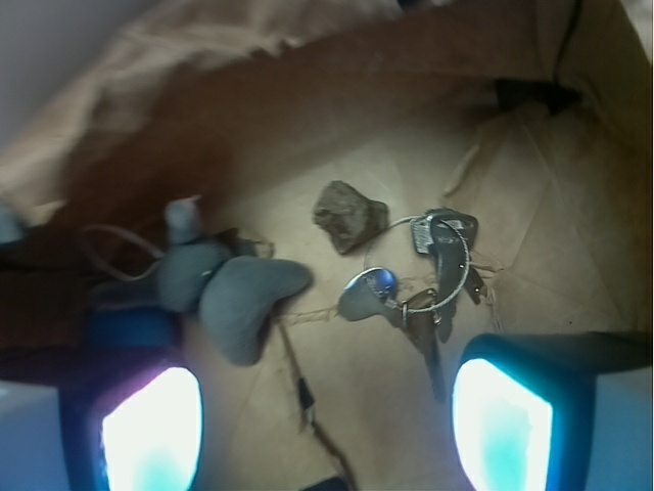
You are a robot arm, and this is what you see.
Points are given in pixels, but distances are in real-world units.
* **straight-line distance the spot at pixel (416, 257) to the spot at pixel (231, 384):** 4.5in
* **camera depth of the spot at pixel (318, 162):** 7.0in
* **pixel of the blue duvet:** no blue duvet in view
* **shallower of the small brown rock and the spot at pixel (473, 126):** the small brown rock
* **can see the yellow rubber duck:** false
